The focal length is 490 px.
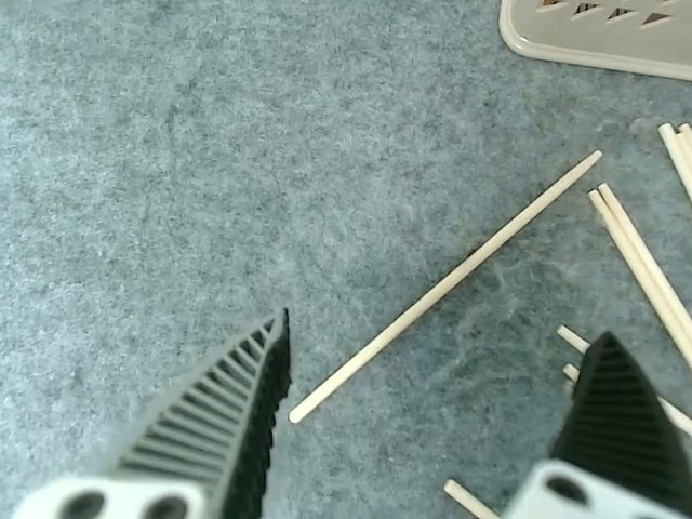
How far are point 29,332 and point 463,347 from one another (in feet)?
0.620

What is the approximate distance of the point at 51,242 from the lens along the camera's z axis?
221mm

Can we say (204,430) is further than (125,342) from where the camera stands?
No

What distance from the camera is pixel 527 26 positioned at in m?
0.229

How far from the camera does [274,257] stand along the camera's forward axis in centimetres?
21.8

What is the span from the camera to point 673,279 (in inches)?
8.26

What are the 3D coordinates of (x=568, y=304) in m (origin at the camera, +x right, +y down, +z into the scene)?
(0.096, 0.018, 0.210)

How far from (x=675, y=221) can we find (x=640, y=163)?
0.029m

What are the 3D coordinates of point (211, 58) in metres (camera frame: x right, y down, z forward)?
(-0.064, -0.098, 0.234)

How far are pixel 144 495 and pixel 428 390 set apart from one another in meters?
0.152

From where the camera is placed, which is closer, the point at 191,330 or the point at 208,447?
the point at 208,447

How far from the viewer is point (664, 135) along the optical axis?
216mm

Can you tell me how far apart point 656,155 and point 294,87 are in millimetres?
166

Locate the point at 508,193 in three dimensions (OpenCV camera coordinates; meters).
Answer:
(0.073, -0.031, 0.218)

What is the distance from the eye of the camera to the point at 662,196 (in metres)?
0.215

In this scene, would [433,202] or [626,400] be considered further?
[433,202]

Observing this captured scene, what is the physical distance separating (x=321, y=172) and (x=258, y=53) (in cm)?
6.7

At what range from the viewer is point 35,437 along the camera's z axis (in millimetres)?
208

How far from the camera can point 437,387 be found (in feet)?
0.680

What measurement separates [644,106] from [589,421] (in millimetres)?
188

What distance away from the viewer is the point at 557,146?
220 millimetres
